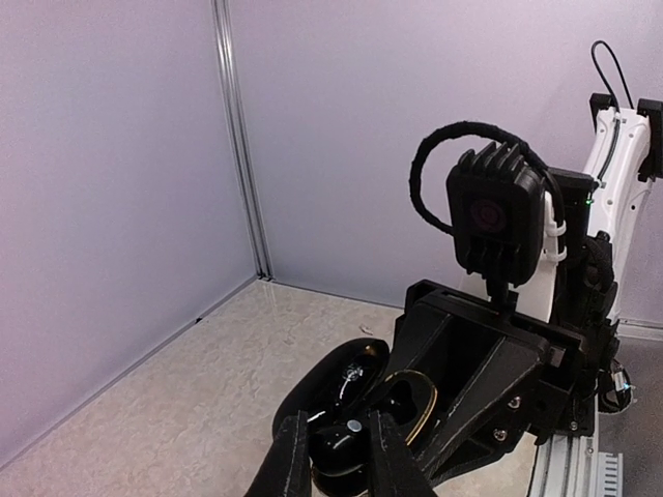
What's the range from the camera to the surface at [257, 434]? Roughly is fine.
The surface at [257, 434] sits about 486 mm away.
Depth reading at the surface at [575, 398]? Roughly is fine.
It's roughly 419 mm from the lens.
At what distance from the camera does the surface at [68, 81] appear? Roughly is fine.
The camera is 482 mm from the surface at [68, 81].
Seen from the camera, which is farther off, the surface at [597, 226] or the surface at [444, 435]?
I'd go with the surface at [597, 226].
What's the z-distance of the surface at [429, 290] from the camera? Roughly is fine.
I'd estimate 192 mm.
